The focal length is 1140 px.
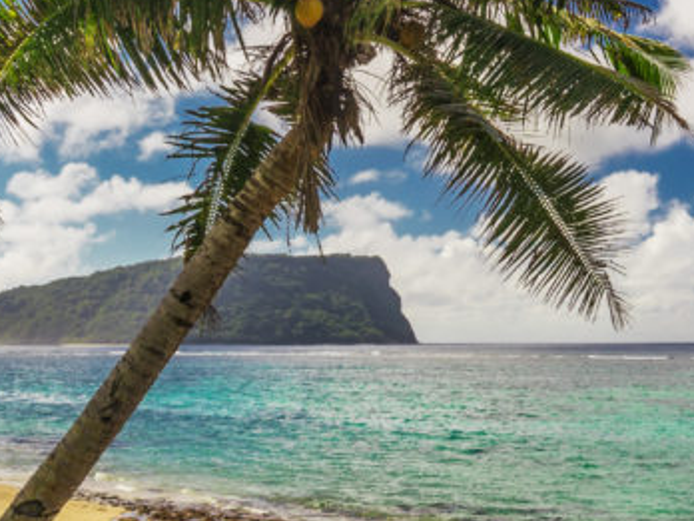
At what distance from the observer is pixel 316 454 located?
33532mm

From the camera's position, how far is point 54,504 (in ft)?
22.4

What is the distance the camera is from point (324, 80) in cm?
652

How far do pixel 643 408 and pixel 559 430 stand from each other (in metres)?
11.4

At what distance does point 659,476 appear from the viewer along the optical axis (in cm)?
2574

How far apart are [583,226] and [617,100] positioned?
32.3 inches

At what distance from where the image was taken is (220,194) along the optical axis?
7.43 metres

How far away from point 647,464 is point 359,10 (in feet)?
80.7

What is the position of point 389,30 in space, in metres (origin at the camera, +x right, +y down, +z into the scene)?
(0.31, -1.35, 6.87)

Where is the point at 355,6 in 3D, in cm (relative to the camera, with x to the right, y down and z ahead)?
(10, -135, 626)

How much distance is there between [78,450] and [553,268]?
2.87 m

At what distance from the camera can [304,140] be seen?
252 inches

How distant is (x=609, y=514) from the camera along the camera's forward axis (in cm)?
2046

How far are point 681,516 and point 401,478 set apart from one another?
8.56m

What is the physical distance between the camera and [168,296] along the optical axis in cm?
670

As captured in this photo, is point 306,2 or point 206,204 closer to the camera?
point 306,2

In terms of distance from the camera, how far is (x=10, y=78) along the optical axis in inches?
280

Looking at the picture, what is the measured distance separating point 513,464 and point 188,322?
23807 millimetres

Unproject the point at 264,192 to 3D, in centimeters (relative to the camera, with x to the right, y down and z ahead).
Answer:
(-37, -37, 656)
